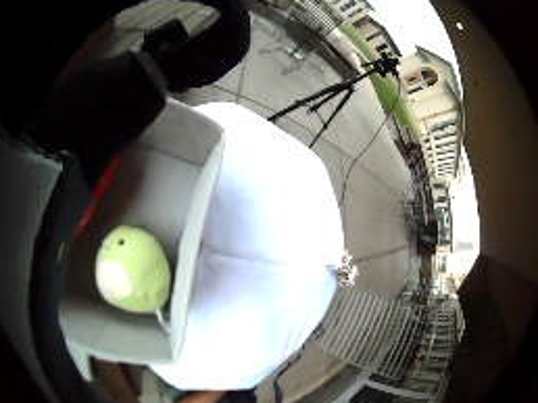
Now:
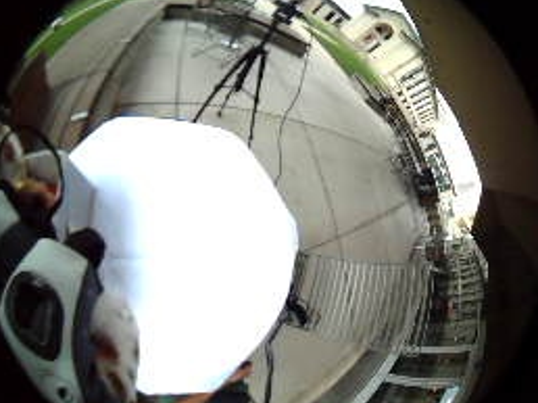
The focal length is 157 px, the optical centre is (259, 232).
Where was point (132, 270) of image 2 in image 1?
[226, 269]
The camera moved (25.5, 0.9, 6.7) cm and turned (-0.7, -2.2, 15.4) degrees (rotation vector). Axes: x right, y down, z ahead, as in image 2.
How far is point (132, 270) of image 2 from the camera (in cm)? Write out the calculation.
Match in image 1: (226, 269)
Lens distortion: too large to triangulate
Estimated depth ~ 29.6 cm
